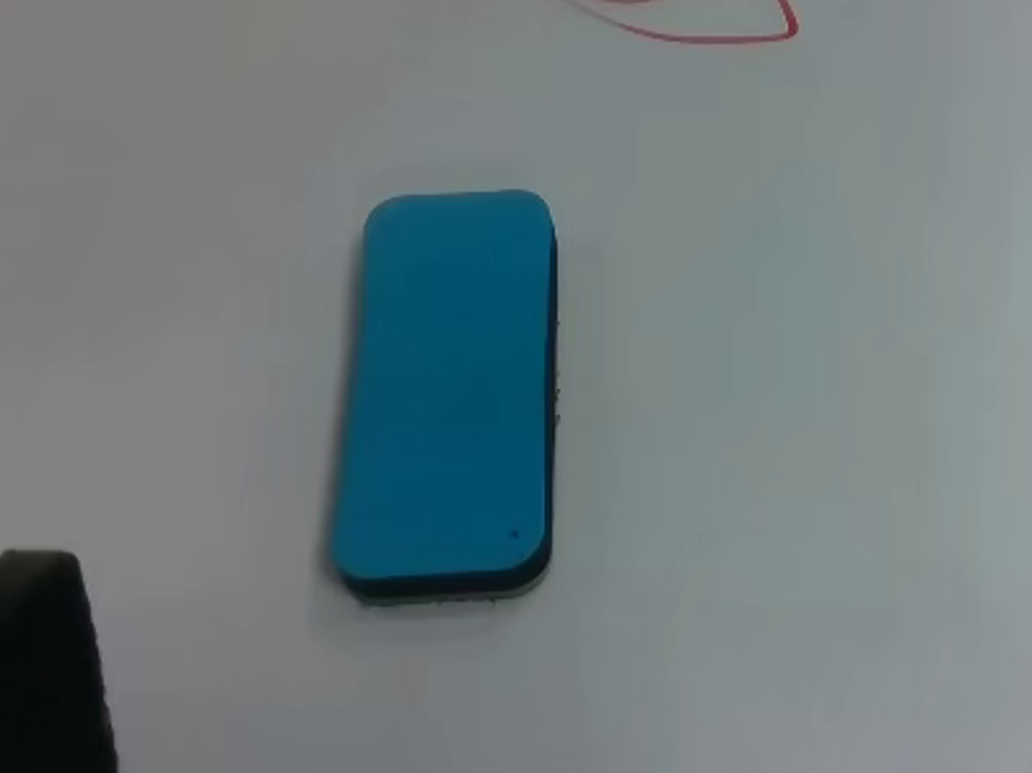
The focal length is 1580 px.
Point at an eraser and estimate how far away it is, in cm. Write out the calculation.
Pixel: (449, 392)
Opposite edges: (346, 392), (556, 401)
Size in the image = √((556 - 346)² + (401 - 392)²) = 210 px
True size ≈ 6.0 cm
Distance from the camera = focal length · true size / size in the image = 1580 · 6.0 / 210 = 45.1 cm
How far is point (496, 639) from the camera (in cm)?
41.5
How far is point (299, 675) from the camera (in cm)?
40.8
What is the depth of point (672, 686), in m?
0.407
